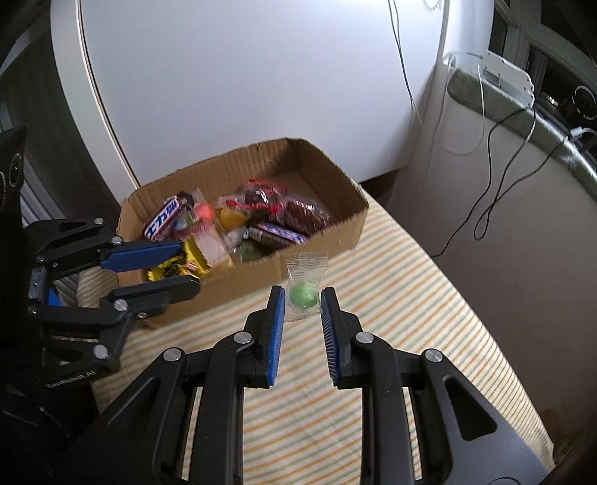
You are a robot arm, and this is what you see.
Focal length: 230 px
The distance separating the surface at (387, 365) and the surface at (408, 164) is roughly 63.8 centimetres.
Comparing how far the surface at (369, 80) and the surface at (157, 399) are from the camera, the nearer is the surface at (157, 399).
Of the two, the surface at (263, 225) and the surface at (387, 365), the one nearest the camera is the surface at (387, 365).
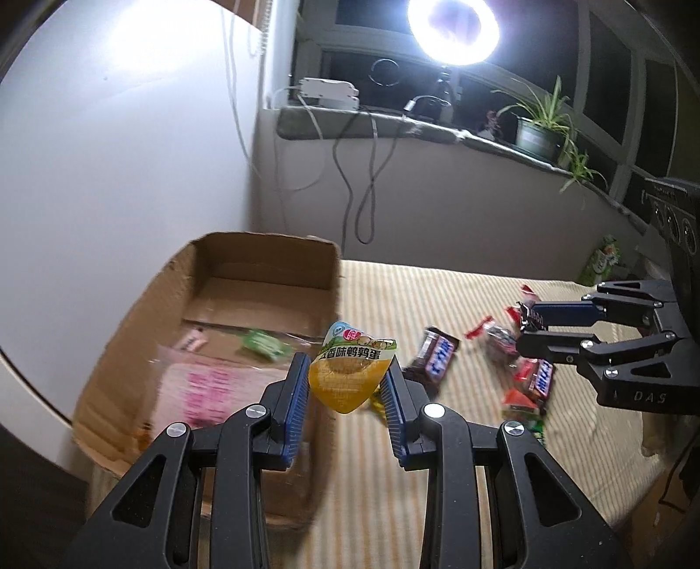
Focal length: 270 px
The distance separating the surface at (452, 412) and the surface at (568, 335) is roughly 10.1 centimetres.
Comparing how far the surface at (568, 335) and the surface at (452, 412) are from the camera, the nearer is the surface at (452, 412).
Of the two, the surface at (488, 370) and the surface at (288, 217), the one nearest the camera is the surface at (488, 370).
